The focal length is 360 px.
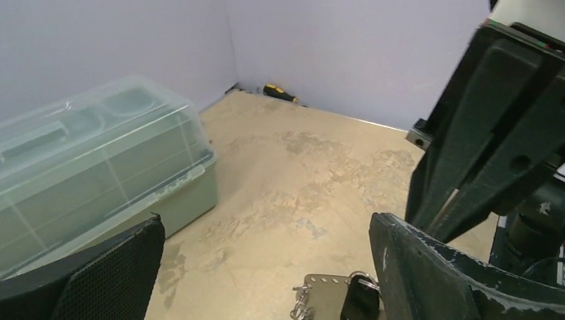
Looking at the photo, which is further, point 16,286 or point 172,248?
point 172,248

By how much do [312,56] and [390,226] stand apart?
0.82 metres

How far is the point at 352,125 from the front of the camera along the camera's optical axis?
83.5 centimetres

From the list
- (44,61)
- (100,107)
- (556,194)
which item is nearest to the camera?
(556,194)

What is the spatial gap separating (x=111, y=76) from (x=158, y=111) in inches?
11.65

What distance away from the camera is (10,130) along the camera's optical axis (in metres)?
0.50

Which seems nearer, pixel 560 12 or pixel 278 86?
pixel 560 12

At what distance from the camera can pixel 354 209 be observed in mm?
620

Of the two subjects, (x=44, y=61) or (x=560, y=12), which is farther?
(x=44, y=61)

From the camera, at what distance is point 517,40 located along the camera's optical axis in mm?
154

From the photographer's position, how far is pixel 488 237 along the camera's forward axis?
0.55 meters

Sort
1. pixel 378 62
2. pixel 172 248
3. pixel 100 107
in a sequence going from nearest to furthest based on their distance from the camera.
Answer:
pixel 100 107
pixel 172 248
pixel 378 62

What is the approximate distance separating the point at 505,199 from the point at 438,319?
0.383 feet

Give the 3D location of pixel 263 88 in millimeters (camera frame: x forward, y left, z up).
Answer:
(1045, 55, 208)

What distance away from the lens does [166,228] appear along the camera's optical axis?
22.87 inches

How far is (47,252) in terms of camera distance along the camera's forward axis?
44.6cm

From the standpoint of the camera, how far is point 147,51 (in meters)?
0.79

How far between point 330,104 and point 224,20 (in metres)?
0.36

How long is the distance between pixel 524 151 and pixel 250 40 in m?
0.91

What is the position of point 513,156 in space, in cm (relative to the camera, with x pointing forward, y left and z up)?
(16.2, -10.8, 0.2)

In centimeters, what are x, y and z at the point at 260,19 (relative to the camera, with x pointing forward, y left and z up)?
(92.5, 5.8, 36.4)

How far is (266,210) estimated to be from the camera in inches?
25.03

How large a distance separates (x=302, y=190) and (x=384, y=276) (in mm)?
543
